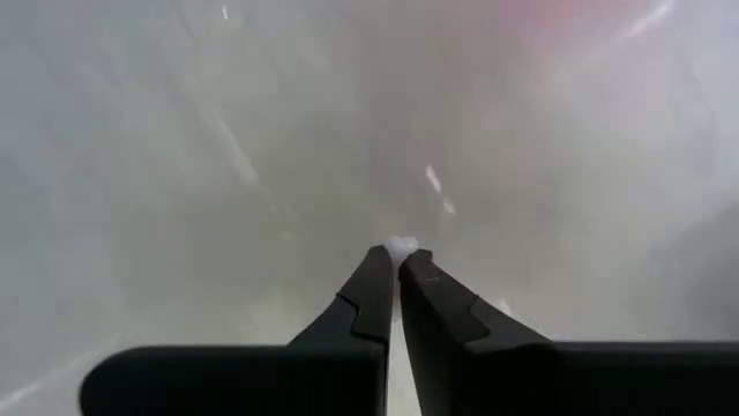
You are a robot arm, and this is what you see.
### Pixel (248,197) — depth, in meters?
0.118

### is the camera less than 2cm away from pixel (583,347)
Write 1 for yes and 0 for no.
0

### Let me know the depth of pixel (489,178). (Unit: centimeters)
12.1

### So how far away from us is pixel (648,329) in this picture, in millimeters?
130

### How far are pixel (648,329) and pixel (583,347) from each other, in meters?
0.124

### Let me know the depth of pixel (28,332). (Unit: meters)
0.120

